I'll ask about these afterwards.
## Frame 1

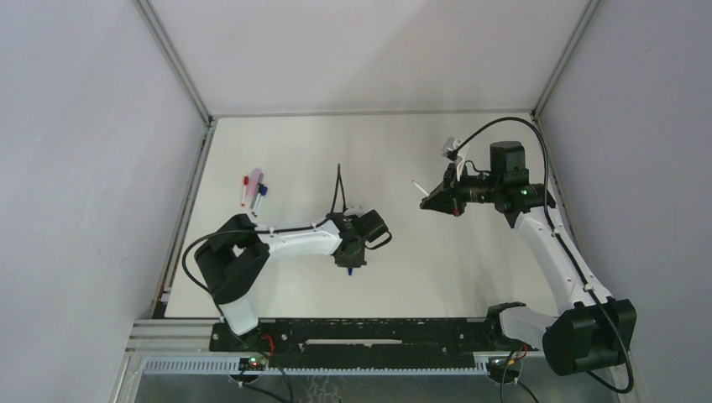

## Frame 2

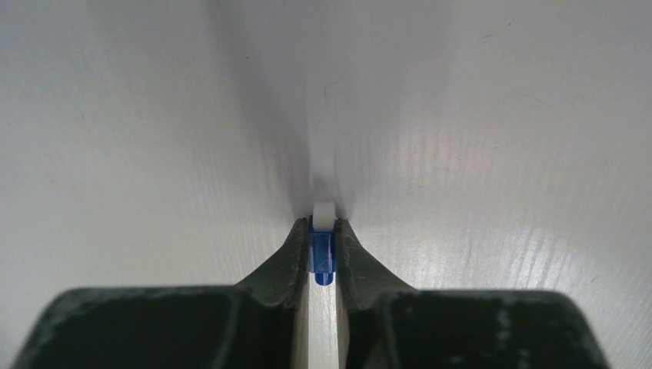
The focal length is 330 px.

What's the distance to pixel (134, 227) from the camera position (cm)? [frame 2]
15.5
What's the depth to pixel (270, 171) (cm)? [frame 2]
13.7
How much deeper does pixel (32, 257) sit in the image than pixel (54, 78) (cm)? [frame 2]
4.8
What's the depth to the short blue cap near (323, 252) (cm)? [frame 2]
14.0
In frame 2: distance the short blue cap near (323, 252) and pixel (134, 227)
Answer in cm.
9.1
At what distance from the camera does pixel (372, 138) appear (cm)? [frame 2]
12.8
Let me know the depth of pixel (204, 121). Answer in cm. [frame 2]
12.7
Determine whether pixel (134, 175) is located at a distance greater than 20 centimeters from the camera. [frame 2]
Nope
